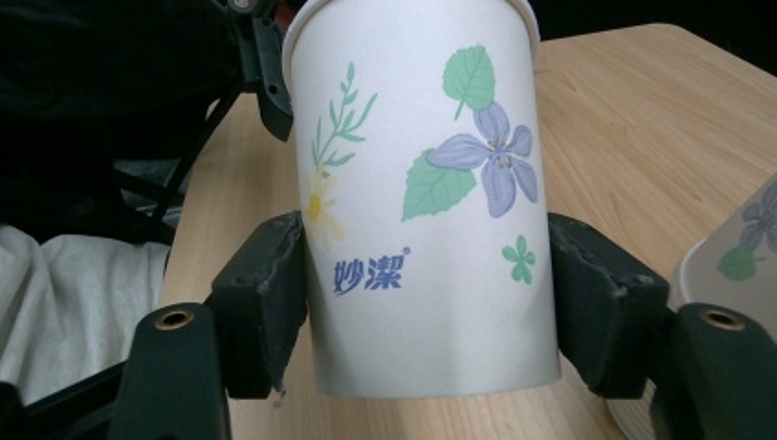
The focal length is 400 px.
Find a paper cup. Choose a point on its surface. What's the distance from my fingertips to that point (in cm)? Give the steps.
Where the fingertips would meet: pixel (419, 242), depth ≈ 11.2 cm
Paper cup: pixel (409, 72), depth ≈ 7.4 cm
Forward = object depth - fingertip depth = 7.4 - 11.2 = -3.8 cm
Right of the fingertips ≈ -0.5 cm
Down from the fingertips ≈ -3.4 cm
Straight-line distance = sqrt(forward^2 + right^2 + down^2) = sqrt((-3.8)^2 + (-0.5)^2 + (-3.4)^2) = 5.1 cm
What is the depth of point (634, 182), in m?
0.322
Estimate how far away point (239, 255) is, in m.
0.074
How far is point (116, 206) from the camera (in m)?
0.395
